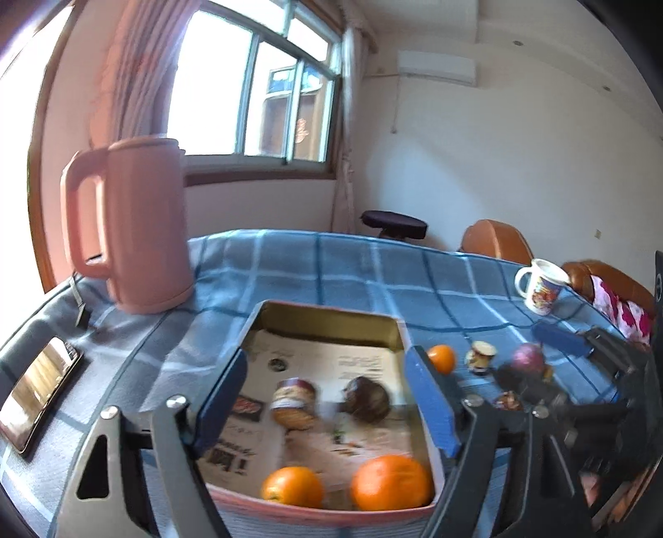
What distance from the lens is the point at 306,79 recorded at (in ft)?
5.09

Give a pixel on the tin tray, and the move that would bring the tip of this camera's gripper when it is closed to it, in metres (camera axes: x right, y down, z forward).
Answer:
(327,317), offset (0.004, 0.001, 0.135)

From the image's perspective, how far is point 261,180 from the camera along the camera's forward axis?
4.651ft

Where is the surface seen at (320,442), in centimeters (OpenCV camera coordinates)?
(-0.3, 12.1, 16.5)

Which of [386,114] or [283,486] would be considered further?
[386,114]

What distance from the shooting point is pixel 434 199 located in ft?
7.32

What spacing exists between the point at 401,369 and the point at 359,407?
8.2 cm

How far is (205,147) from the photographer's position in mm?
1085

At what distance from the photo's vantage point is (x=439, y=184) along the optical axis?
2151mm

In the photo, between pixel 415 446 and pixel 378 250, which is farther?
pixel 378 250

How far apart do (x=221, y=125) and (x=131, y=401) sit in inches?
56.08

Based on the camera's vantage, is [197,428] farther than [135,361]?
No

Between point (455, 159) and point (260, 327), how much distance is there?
2.50m

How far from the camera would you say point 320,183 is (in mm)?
2085

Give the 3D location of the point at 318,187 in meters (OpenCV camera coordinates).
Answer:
(-0.048, -0.824, 2.073)

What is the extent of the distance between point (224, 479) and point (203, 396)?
0.10m

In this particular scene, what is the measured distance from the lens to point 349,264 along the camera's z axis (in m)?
0.42

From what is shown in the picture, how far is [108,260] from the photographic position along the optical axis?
23.7 cm
